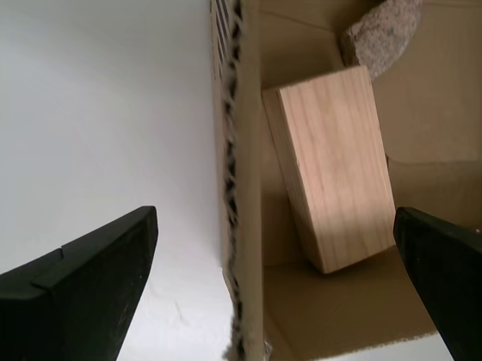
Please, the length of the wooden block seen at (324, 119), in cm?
approx. 11.7 cm
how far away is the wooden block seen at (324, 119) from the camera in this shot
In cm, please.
approx. 20.3 cm
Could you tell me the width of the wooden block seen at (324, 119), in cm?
approx. 6.4 cm
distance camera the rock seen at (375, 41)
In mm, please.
approx. 229 mm
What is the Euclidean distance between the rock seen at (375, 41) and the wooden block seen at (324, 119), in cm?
approx. 7.3 cm
